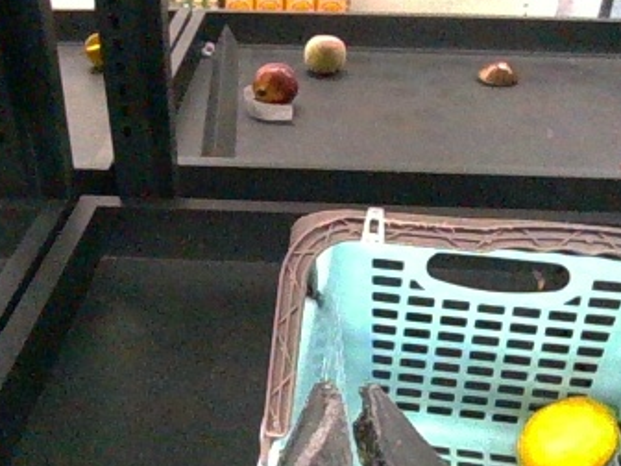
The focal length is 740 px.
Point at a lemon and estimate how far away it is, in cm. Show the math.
Pixel: (568, 441)
Edges: (518, 441), (620, 441)
Size in the image = 620 - 518 = 102 px
Real size ~ 7.5 cm
Depth = focal length * real size / size in the image = 740 * 7.5 / 102 = 54.4 cm
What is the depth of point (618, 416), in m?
0.582
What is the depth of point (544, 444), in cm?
56.4
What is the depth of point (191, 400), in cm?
67.7
